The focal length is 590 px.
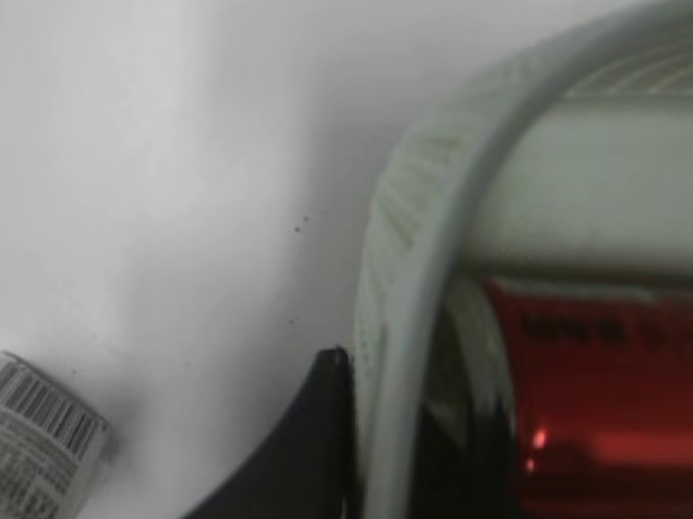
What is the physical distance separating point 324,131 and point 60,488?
117 mm

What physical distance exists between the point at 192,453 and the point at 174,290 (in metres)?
0.055

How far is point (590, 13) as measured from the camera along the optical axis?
16.6 centimetres

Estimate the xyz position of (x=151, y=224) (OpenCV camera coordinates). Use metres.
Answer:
(-0.056, -0.010, 0.168)

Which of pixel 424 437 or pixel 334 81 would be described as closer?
pixel 424 437

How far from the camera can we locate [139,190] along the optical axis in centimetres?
16.5

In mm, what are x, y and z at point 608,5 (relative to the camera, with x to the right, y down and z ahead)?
(74, -72, 166)

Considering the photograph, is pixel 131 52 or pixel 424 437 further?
pixel 131 52

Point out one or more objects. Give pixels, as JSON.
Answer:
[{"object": "cola", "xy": [613, 416]}]

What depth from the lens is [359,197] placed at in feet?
0.568

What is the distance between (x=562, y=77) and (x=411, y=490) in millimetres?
132

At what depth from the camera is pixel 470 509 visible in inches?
2.70

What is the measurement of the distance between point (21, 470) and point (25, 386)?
0.091ft

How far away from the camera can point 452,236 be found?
0.532 feet

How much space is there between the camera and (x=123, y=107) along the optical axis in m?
0.159

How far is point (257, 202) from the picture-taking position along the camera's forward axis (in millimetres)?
170

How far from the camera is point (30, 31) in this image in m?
0.151
